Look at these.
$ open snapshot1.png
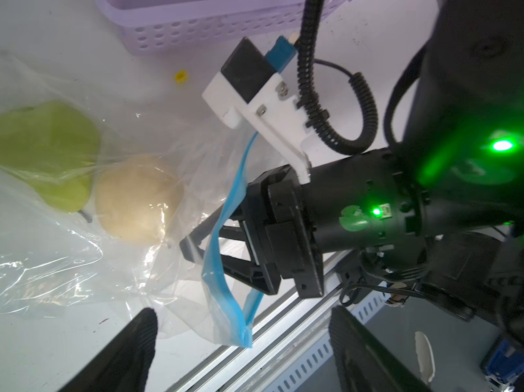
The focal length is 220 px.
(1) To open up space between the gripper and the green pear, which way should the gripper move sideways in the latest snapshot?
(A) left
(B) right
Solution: B
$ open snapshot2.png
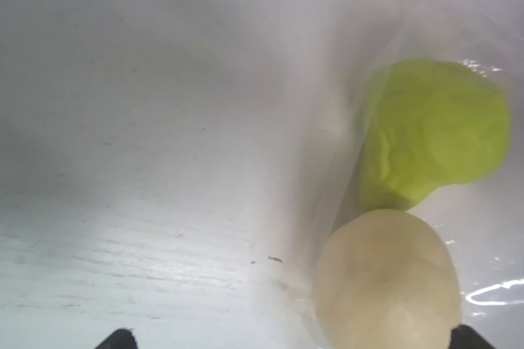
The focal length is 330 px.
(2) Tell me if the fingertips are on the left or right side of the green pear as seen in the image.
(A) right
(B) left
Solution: B
